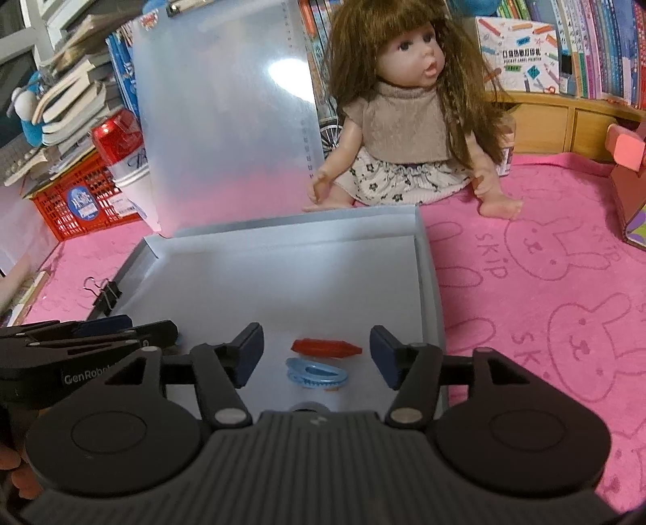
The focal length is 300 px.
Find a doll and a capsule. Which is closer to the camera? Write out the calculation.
Doll: at (408, 133), depth: about 26.7 cm
Capsule: at (325, 347), depth: about 18.6 cm
Comparison: 18.6 < 26.7
Closer: capsule
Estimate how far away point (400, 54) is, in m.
0.203
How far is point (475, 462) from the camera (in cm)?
3.9
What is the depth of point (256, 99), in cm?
30.4
